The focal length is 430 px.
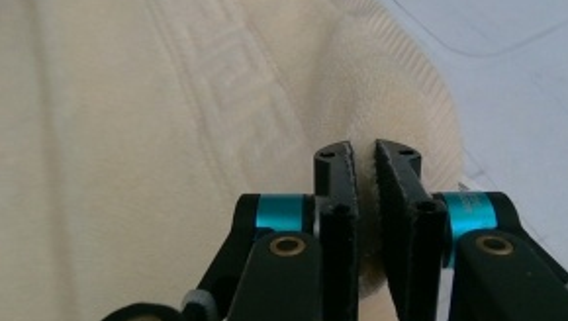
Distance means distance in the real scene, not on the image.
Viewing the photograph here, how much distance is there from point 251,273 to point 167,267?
0.137 m

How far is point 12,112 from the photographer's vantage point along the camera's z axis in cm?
25.4

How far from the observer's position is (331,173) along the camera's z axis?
0.301 ft

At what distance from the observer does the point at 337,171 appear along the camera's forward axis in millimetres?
92

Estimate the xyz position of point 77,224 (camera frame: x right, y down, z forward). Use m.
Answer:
(-0.097, 0.030, 0.208)

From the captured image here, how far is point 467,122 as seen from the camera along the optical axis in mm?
208

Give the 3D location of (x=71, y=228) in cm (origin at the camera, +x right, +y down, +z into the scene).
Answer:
(-9.9, 3.2, 20.8)

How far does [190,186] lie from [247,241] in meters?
0.134

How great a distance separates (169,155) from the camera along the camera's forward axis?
0.220 meters

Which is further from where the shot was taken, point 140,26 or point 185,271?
point 140,26

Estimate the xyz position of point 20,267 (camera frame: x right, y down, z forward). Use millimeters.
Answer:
(-118, 48, 201)

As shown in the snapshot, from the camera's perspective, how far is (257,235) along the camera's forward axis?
0.083 metres

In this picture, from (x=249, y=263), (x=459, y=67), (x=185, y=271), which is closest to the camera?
(x=249, y=263)

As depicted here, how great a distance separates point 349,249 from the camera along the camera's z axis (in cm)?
7.8

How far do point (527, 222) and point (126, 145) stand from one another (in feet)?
0.648

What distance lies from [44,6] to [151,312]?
286 mm

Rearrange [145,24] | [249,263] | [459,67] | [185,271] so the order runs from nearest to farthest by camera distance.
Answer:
[249,263] → [185,271] → [459,67] → [145,24]

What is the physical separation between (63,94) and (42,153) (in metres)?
0.039

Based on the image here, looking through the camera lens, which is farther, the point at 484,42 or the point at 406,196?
the point at 484,42

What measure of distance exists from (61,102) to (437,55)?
0.214m

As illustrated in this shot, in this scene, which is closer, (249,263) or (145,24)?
(249,263)

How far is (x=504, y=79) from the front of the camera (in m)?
0.219

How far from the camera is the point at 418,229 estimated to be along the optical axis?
0.249 feet
